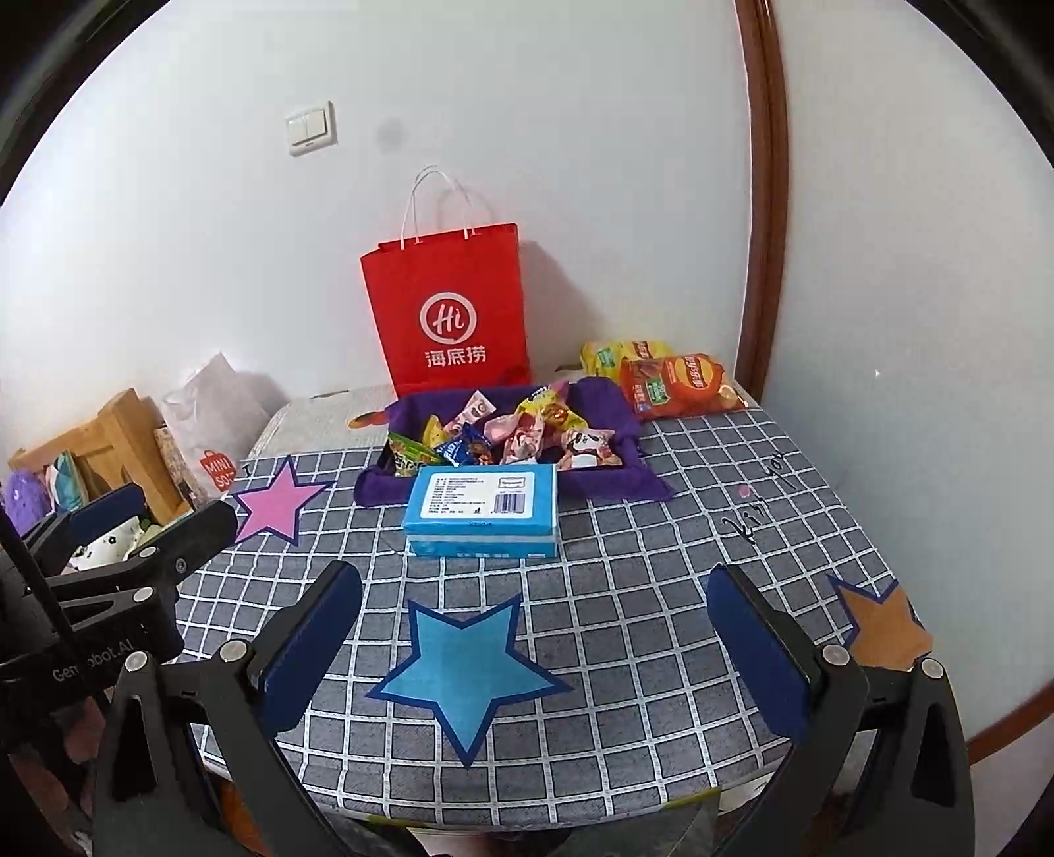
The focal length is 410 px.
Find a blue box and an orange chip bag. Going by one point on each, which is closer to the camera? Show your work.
Blue box: pixel (462, 510), depth ≈ 39.7 cm
Orange chip bag: pixel (686, 385), depth ≈ 58.4 cm
Compare the depths: 39.7 < 58.4
Closer to the camera: blue box
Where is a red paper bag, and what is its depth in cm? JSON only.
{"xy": [448, 293], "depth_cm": 54.1}
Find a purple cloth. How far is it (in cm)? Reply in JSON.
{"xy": [598, 400], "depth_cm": 59.6}
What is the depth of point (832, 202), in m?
0.426
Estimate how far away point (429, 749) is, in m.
0.254
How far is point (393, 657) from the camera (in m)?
0.321
